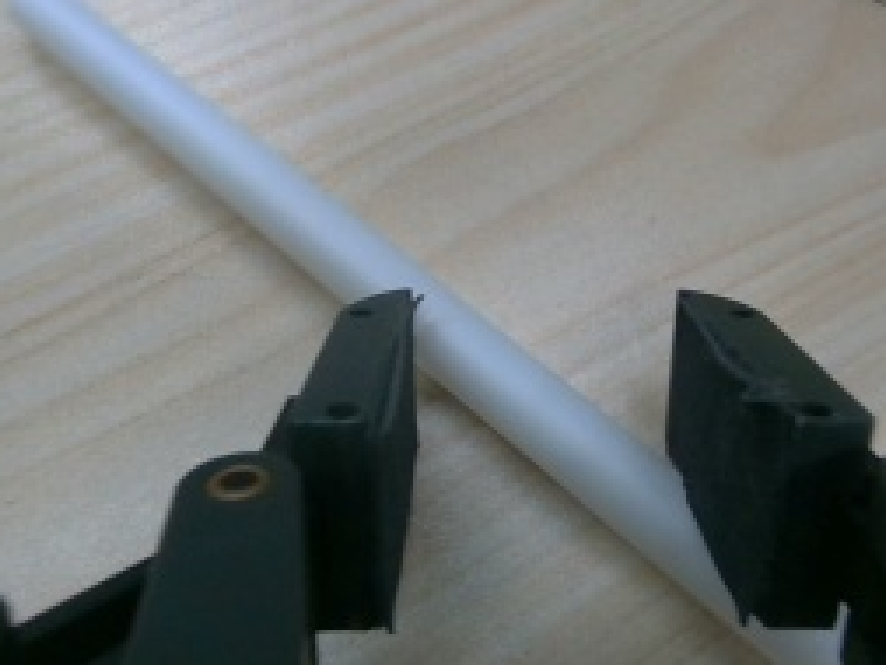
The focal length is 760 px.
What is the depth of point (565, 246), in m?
0.125
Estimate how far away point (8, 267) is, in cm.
12.1
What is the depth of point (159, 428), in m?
0.111
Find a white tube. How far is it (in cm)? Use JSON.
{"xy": [625, 481], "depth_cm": 9.7}
